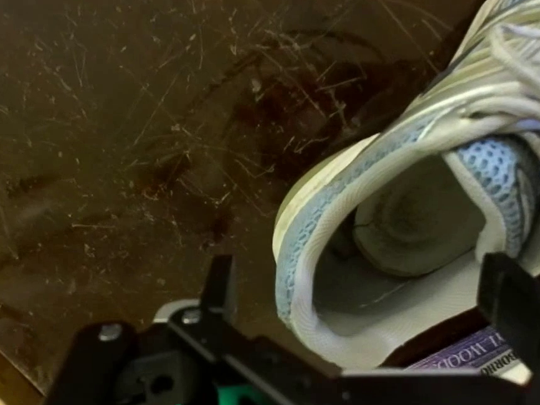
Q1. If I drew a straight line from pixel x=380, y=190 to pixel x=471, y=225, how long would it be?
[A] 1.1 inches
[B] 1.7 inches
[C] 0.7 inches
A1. B

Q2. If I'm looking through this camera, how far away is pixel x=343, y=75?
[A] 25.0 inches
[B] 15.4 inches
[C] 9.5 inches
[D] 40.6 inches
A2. C

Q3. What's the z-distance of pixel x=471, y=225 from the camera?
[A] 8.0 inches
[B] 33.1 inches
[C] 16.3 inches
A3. A

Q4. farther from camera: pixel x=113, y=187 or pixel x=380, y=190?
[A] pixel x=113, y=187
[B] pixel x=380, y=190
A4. A

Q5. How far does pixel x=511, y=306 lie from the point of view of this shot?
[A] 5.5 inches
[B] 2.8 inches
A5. A

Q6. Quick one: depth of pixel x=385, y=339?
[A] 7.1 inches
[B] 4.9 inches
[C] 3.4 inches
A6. A

